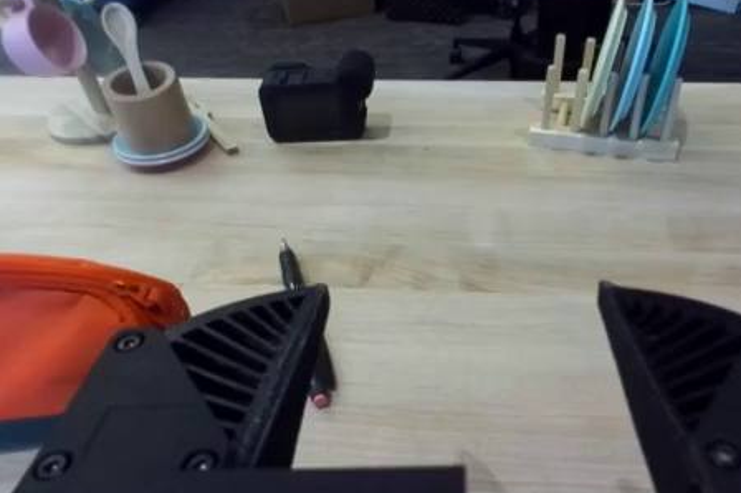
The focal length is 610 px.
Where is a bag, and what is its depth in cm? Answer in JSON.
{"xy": [23, 315], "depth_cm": 29.7}
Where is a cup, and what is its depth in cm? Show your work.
Position in the image: (42, 37)
Edge pixels: (11, 59), (58, 12)
Apparent size = √((58 − 11)² + (59 − 12)²) = 66 px
Real size ≈ 5.4 cm
Depth = focal length × real size / apparent size = 610 × 5.4 / 66 = 49.9 cm
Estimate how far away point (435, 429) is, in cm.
32.3
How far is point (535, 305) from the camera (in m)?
0.39
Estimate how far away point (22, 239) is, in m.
0.45
